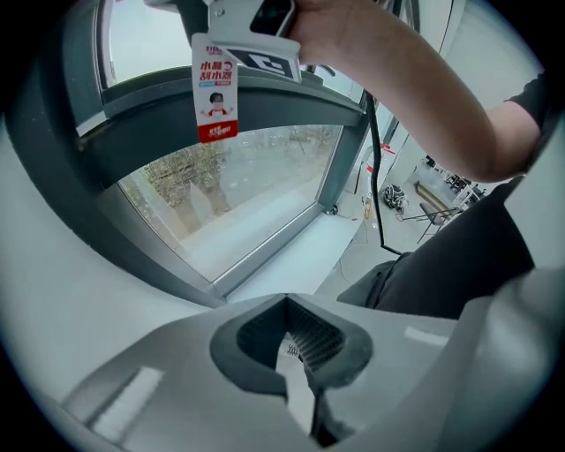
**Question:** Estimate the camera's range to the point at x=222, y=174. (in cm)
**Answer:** 32.5 centimeters

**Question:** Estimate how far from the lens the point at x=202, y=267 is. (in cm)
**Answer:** 46.0 centimeters

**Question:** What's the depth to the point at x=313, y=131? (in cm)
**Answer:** 47.9 centimeters

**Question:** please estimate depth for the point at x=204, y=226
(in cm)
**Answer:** 37.8 centimeters

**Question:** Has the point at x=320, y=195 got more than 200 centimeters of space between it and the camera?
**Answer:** no

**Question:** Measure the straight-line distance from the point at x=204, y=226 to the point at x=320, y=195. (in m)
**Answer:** 0.786 meters

